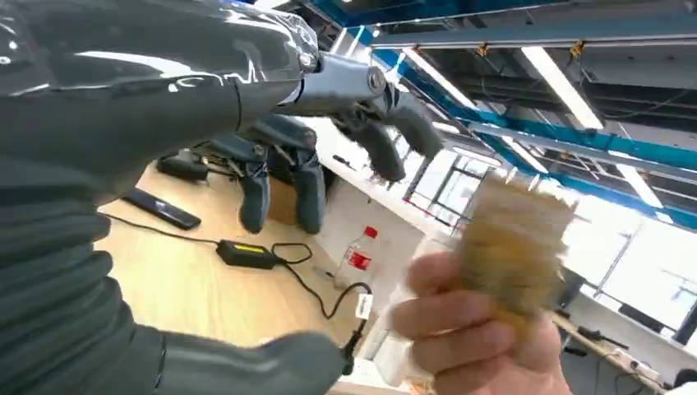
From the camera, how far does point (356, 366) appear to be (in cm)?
46.7

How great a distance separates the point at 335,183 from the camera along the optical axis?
113.6cm
